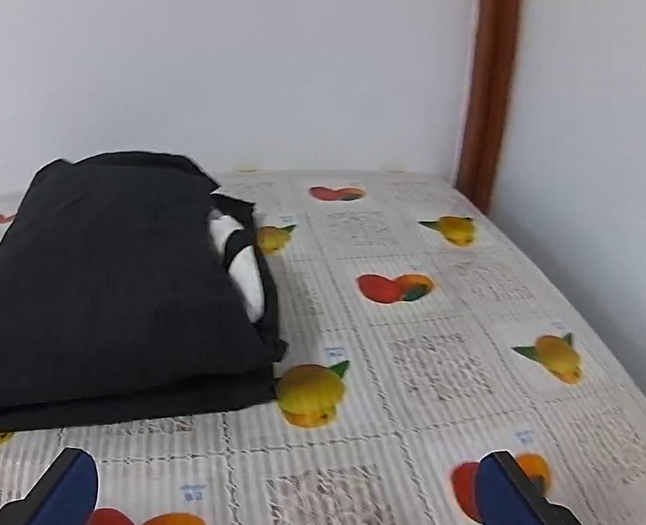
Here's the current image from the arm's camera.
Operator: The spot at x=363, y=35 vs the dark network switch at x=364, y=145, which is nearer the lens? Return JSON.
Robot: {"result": null}
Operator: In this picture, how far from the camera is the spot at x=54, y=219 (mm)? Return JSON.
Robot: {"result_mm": 425}
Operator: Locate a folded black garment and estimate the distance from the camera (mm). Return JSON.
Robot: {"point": [118, 292], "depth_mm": 340}
